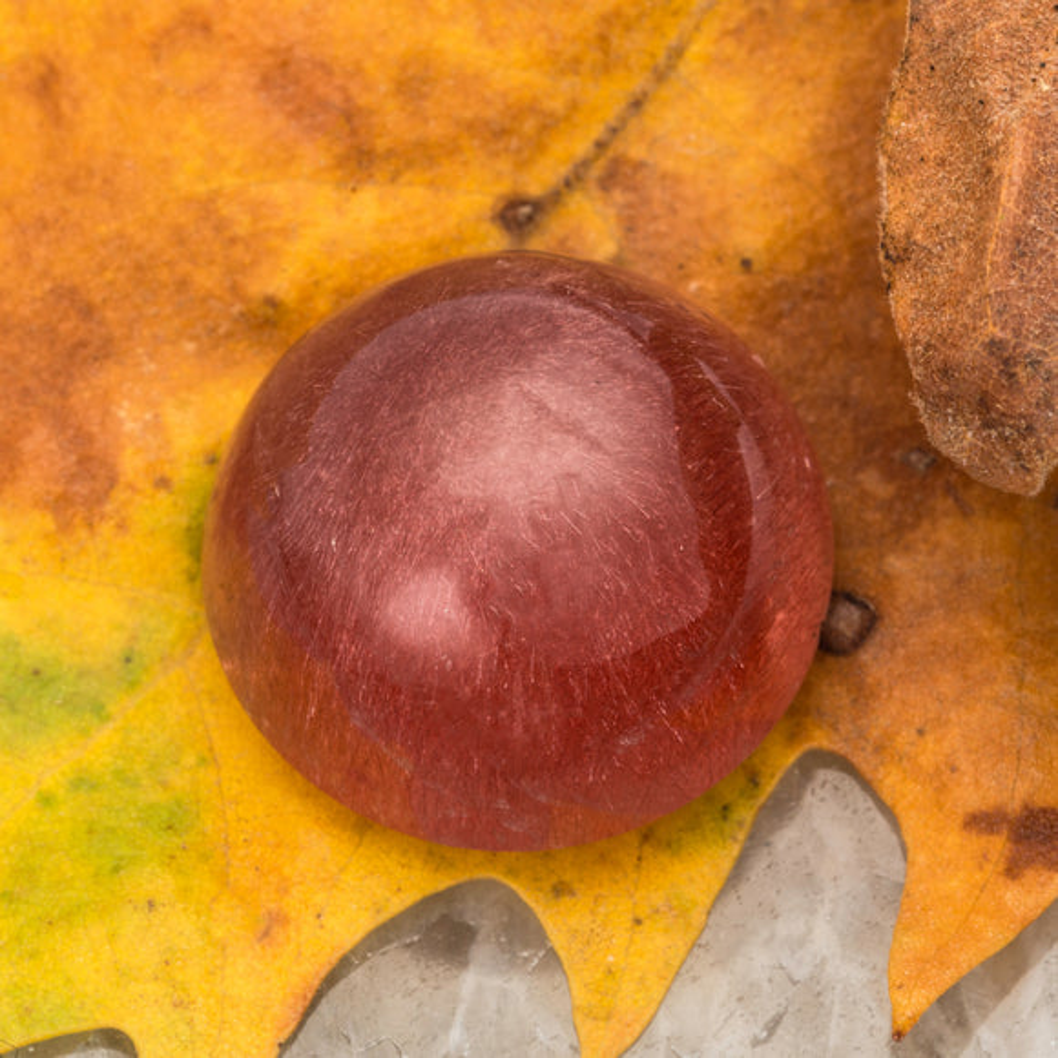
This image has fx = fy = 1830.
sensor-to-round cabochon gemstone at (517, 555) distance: 5.7 centimeters
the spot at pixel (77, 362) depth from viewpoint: 6.8 centimeters
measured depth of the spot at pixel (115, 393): 6.8 centimeters
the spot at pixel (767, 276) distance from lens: 6.9 centimeters
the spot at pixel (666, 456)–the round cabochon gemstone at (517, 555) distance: 0.6 centimeters
